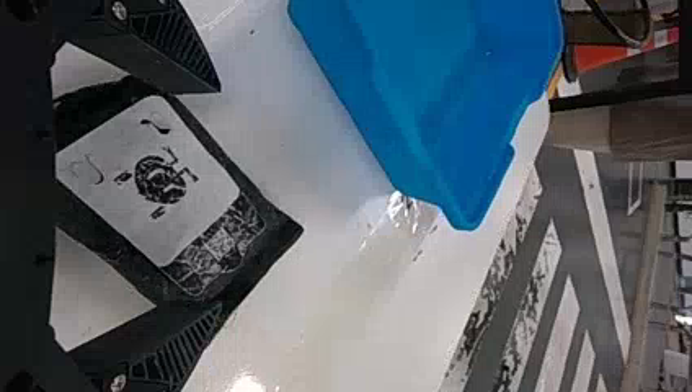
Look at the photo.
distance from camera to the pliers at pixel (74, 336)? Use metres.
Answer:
I don't see any pliers in this image.
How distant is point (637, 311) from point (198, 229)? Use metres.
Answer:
7.28 m
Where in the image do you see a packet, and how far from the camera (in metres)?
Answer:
(162, 178), 0.17 m
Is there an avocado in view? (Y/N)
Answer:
N
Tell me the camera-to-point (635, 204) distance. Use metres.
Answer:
5.56 m
